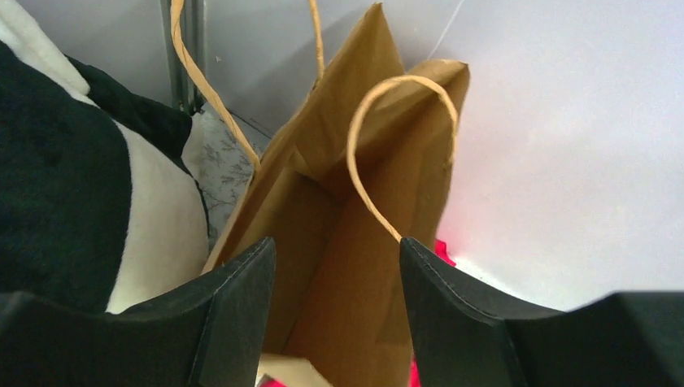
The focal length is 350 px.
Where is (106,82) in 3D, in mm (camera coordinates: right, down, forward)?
(-181, -85, 267)

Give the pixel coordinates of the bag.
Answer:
(364,210)

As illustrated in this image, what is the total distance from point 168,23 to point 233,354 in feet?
1.293

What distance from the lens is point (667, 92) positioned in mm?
233

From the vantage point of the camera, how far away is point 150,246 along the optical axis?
228 millimetres

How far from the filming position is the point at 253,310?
10.8cm

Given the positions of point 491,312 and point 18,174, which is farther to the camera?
point 18,174

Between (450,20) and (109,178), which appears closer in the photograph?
(109,178)

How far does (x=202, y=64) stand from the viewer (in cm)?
44.4

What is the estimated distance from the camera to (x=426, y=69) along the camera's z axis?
26.2cm

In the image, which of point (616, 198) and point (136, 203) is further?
point (616, 198)

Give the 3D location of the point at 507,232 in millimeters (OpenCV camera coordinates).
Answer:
(216, 52, 454)

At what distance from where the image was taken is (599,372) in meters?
0.038

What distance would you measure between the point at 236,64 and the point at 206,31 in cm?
4.6

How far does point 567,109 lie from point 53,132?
0.340 m

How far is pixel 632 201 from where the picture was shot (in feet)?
1.044

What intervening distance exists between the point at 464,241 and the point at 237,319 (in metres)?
0.482

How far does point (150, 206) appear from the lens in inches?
9.14
